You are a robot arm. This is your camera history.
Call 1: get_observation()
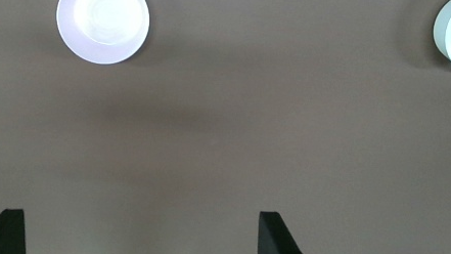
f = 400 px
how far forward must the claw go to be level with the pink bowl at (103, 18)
402 millimeters
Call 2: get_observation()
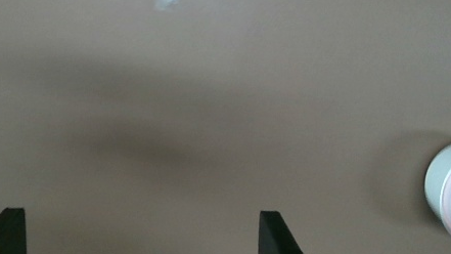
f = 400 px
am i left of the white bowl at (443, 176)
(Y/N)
Y
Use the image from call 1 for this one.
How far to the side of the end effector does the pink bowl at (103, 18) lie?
83 millimeters to the left
